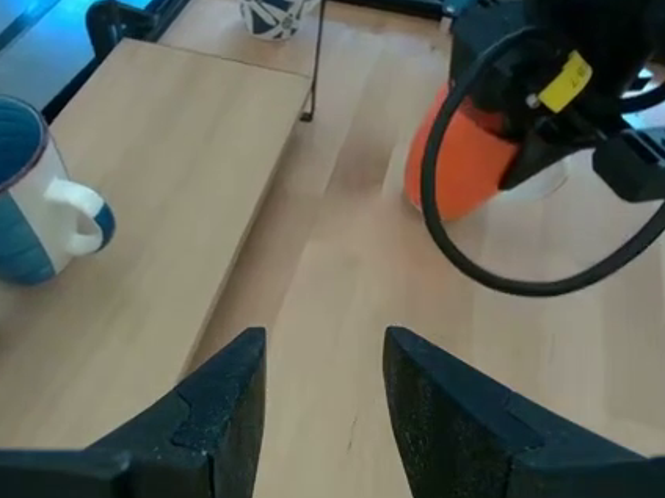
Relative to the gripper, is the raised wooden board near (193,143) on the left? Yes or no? yes
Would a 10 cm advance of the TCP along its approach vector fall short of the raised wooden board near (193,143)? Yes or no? yes
